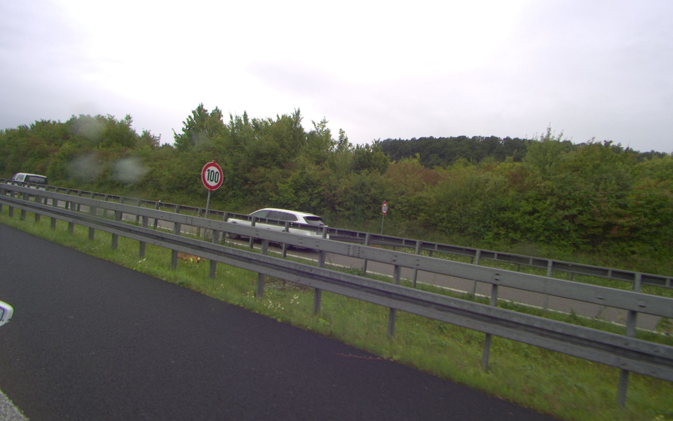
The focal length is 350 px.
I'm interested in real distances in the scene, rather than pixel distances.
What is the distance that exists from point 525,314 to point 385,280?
9.84 ft

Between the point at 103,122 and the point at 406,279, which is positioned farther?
the point at 103,122

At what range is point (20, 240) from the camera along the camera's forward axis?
8.42m

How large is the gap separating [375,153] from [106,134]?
4534 centimetres

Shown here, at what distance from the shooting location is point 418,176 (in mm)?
24700

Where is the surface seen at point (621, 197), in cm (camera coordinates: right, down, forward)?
(1429, -110, 1742)

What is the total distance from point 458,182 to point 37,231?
19.8m

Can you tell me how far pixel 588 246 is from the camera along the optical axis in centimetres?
1785

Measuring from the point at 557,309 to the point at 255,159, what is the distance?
30.0m

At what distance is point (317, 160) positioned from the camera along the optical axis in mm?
32643

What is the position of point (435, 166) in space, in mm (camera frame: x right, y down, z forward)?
(7960, -4202, 28217)

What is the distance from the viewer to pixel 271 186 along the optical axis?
1139 inches

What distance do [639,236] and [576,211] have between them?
2.96 metres

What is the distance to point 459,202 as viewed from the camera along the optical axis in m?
21.0

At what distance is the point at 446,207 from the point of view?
21399 millimetres

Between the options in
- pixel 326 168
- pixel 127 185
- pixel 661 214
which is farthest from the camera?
pixel 127 185

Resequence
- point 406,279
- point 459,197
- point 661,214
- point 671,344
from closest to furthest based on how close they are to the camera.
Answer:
1. point 671,344
2. point 406,279
3. point 661,214
4. point 459,197

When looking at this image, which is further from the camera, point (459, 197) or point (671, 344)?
point (459, 197)

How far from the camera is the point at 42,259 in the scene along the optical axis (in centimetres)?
680

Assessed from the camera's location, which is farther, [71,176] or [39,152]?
[39,152]

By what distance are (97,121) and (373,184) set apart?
66.9m

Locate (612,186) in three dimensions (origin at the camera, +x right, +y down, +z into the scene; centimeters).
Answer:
(1374, -159, 1730)

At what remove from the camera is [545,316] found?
20.8 feet
